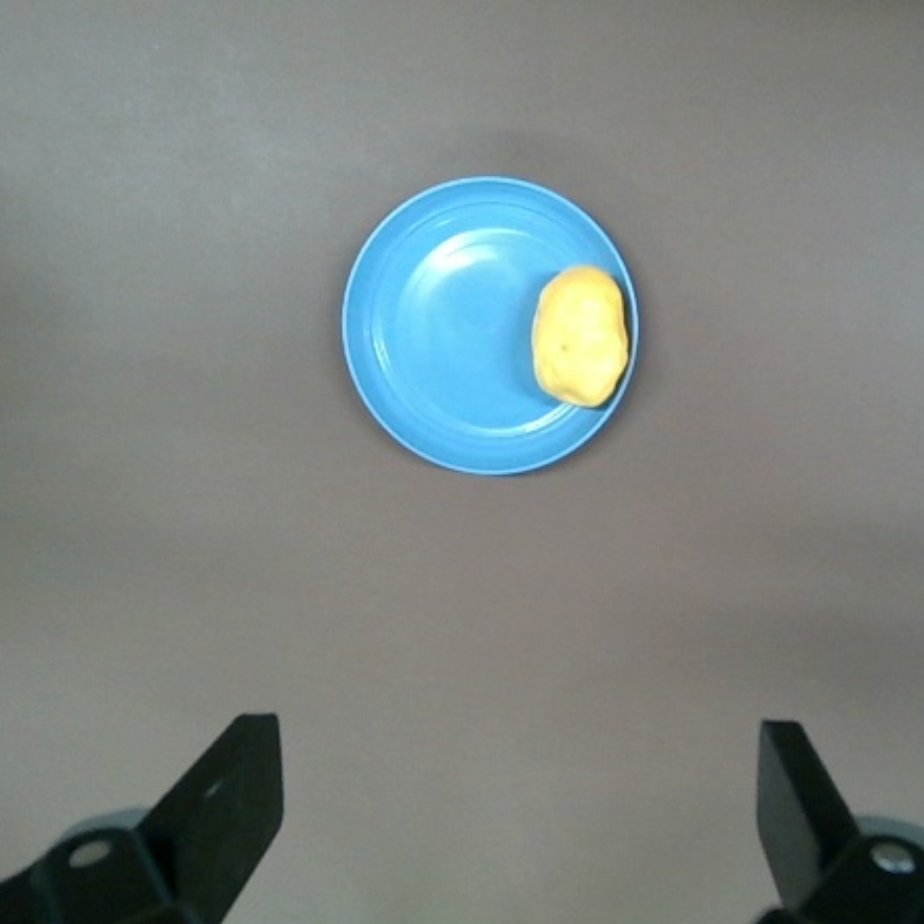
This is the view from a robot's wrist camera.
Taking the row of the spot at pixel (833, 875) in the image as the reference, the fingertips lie above it.
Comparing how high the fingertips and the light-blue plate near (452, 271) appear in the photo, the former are lower.
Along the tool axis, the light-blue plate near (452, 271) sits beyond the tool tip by 41.6 centimeters.
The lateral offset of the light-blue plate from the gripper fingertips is 7.4 centimeters to the left.
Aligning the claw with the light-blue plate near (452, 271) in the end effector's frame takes 7.4 centimeters to the left and 13.0 centimeters up.
